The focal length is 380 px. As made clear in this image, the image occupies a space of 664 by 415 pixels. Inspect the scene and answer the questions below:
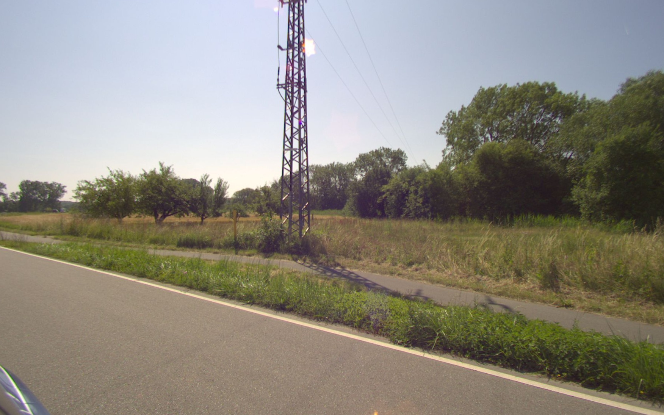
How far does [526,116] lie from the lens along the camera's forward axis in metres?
45.8

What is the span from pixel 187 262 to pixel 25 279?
488 centimetres

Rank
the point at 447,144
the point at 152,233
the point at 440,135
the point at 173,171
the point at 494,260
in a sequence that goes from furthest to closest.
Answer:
1. the point at 440,135
2. the point at 447,144
3. the point at 173,171
4. the point at 152,233
5. the point at 494,260

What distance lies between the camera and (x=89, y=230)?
2340 centimetres

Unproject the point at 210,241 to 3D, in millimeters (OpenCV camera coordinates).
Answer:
(-5793, 1596, 17719)

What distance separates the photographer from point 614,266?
26.5 ft

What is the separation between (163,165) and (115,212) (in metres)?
8.13

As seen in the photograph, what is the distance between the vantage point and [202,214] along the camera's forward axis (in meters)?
37.7

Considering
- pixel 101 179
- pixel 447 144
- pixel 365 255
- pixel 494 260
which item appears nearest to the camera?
pixel 494 260

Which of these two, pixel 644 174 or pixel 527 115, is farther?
pixel 527 115

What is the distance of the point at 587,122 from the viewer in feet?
113

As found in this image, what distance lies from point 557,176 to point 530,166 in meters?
3.31

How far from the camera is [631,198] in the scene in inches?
1080

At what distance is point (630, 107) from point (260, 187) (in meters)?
34.9

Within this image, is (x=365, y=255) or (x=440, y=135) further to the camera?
(x=440, y=135)

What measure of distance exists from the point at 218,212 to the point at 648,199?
36952 millimetres

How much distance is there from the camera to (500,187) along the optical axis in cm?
3535

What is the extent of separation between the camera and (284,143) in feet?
53.9

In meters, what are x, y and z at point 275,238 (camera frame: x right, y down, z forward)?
(-2.43, 1.26, 16.03)

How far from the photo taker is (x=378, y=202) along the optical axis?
4764cm

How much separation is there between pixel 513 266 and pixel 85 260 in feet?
38.5

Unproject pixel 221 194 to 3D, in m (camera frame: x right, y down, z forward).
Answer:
(-11.35, -1.30, 38.40)

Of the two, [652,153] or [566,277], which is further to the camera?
[652,153]
